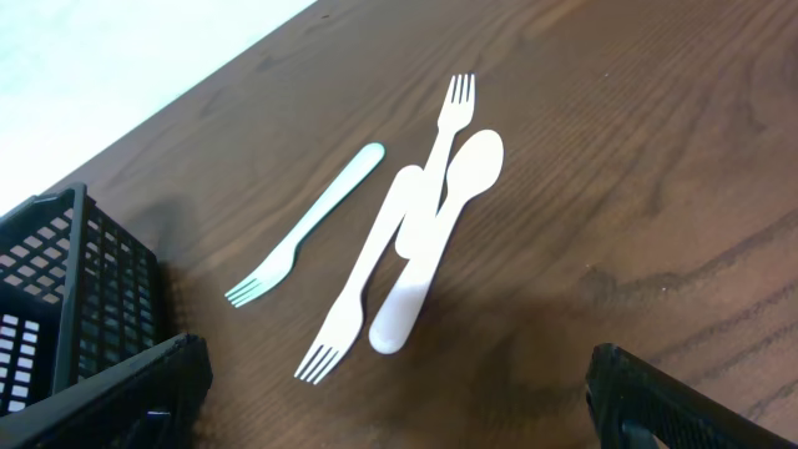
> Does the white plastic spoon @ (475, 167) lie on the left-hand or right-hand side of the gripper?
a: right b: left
a
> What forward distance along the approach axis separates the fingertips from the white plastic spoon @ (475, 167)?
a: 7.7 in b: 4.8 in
a
